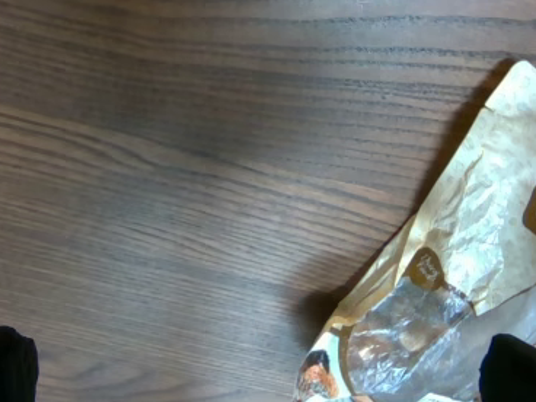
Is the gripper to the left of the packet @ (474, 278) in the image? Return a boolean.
true
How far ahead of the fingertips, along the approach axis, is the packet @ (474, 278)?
15.2 centimeters
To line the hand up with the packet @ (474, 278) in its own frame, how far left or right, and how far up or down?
right by 12.8 centimeters, down by 9.6 centimeters
